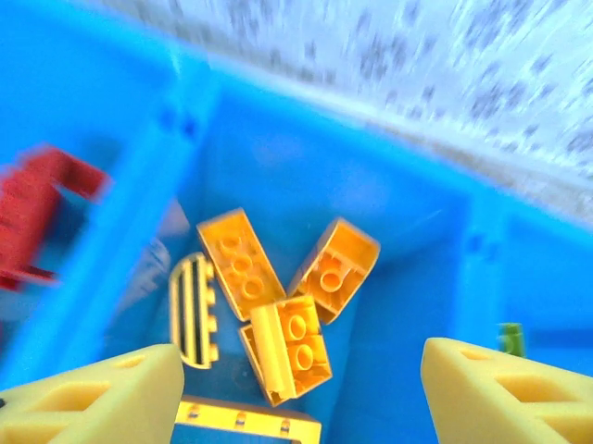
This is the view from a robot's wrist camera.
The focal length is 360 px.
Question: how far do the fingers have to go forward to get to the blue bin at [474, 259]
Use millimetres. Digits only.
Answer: 76

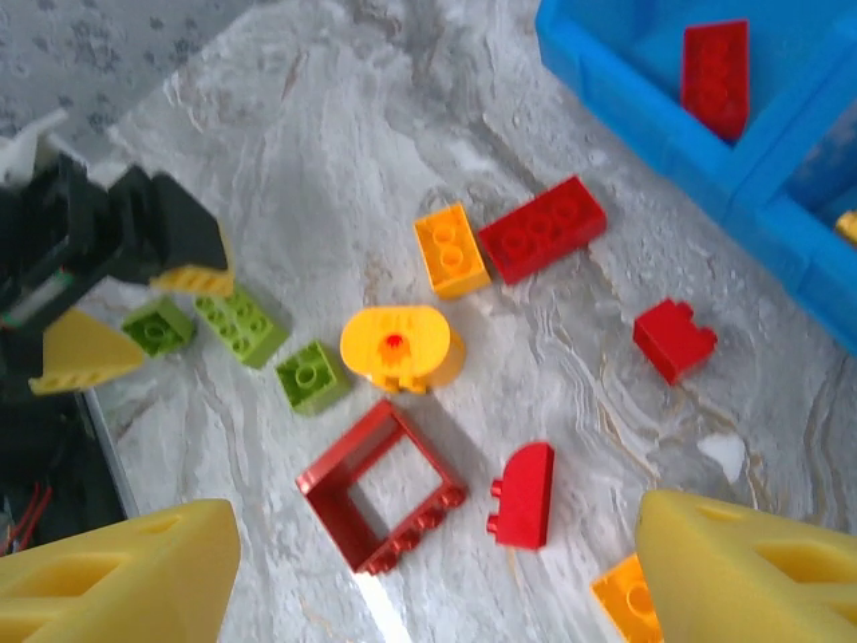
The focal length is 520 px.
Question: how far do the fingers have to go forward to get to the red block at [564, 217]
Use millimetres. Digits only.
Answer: 211

